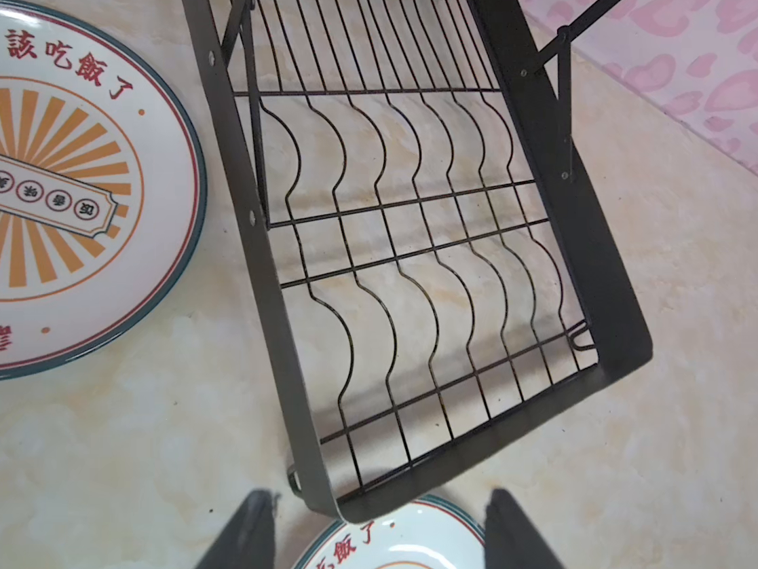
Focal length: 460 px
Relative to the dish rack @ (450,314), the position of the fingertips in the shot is lower.
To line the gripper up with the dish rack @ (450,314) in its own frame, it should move 5.5 centimetres to the right and 11.1 centimetres down.
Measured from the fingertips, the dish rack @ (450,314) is 26.6 centimetres away.
